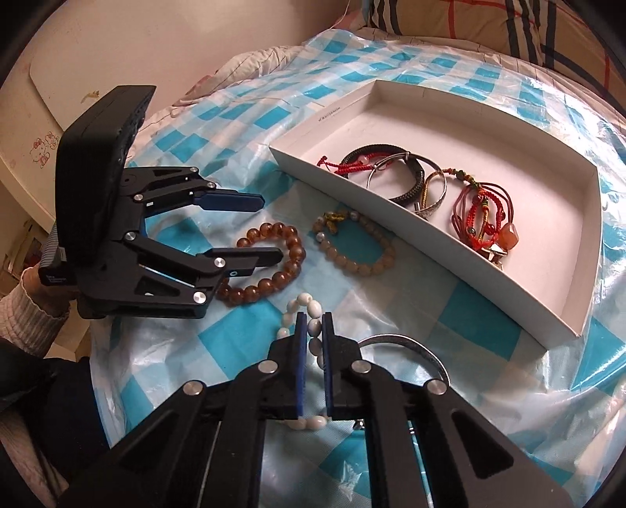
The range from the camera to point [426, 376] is 11.2 cm.
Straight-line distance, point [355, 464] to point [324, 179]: 18.9 cm.
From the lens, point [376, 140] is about 22.6 cm away.
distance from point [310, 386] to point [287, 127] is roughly 29.0 cm
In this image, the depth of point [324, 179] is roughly 18.1 cm.
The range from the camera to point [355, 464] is 8.3 cm.
